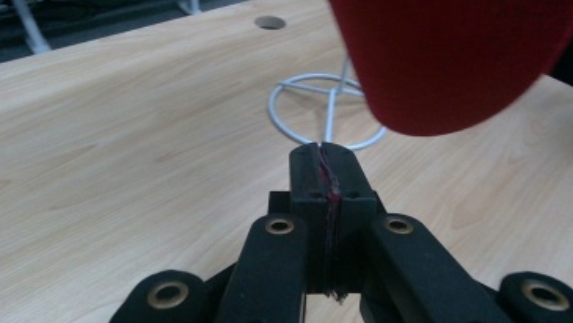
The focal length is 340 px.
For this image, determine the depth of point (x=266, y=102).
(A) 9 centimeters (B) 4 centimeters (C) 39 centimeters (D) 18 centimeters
C
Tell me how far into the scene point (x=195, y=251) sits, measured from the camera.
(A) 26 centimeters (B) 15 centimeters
A
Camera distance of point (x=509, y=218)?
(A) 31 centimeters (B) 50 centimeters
A
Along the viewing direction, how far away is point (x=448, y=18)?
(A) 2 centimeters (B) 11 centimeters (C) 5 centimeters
B
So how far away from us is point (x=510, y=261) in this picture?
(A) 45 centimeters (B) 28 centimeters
B
